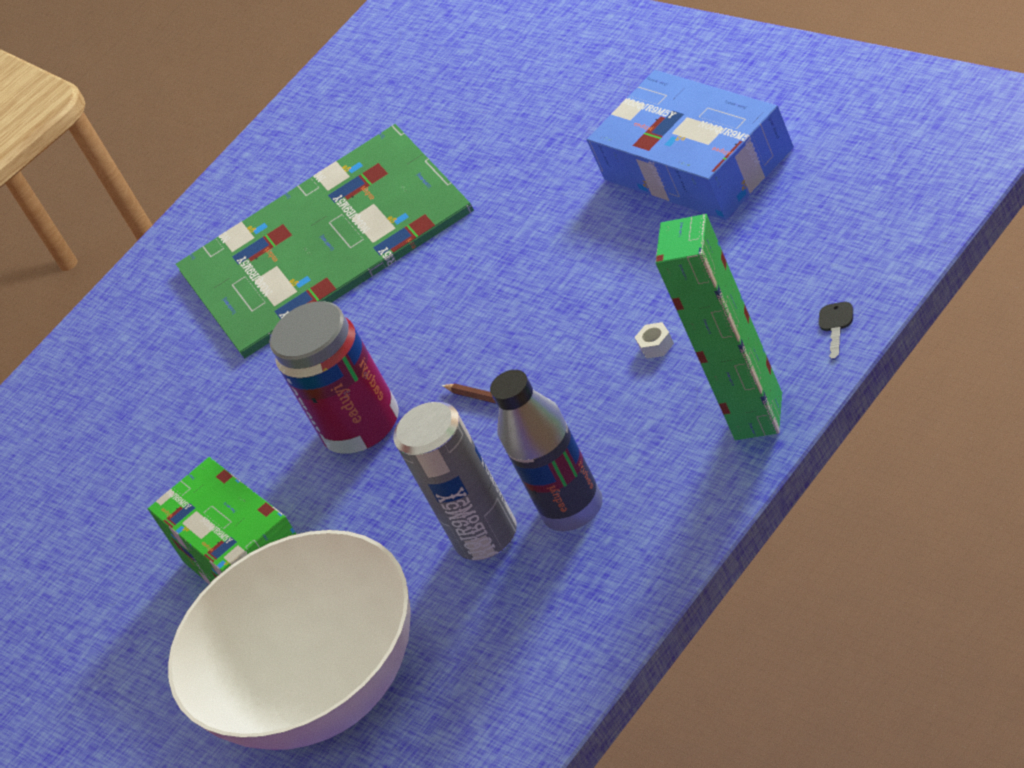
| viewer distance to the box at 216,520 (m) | 2.17 |
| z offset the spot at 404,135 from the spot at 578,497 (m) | 0.44 |
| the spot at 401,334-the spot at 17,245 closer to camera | spot at 401,334 |
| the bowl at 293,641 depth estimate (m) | 2.14 |
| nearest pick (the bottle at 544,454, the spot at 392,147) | bottle at 544,454 |
